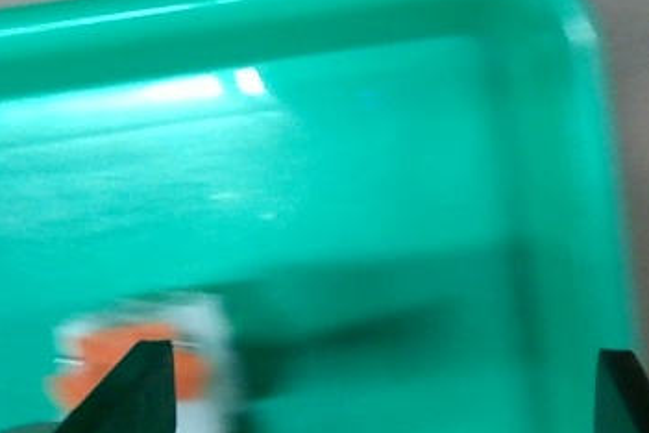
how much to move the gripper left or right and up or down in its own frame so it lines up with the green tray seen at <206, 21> Move 4.4 cm to the left and 8.5 cm up.
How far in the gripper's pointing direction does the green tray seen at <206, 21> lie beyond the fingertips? It's 1.5 cm.
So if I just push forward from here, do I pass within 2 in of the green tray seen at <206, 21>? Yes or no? no
